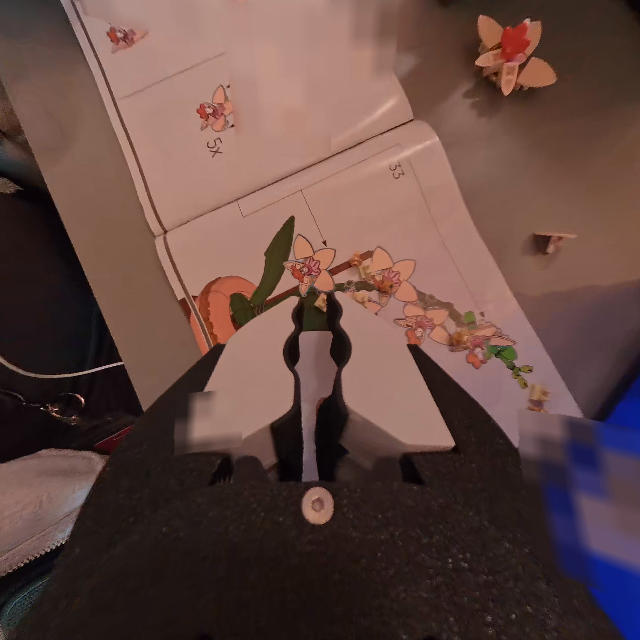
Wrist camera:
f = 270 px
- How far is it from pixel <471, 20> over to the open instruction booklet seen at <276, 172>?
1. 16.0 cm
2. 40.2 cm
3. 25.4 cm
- 1.
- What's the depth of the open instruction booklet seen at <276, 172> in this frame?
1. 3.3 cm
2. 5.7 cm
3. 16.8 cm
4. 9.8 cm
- 3.
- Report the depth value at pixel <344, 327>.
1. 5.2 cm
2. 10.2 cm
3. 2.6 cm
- 2.
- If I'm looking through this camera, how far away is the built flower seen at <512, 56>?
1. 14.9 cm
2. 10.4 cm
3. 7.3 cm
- 1.
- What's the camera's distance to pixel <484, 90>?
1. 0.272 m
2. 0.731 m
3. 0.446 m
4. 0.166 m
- 4.
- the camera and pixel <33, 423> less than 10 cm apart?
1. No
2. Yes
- 1.
